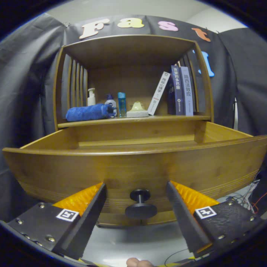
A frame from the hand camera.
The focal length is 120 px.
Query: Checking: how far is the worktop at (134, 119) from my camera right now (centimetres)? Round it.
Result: approx. 36 cm
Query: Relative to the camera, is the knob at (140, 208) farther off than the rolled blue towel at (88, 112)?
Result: no
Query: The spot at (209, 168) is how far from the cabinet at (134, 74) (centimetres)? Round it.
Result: approx. 69 cm
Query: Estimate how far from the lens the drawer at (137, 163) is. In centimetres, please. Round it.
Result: approx. 13 cm
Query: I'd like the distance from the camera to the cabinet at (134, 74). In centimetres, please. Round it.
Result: approx. 64 cm
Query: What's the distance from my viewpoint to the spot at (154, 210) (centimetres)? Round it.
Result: approx. 11 cm
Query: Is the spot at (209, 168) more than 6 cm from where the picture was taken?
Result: yes
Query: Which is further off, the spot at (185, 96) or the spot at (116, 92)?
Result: the spot at (116, 92)
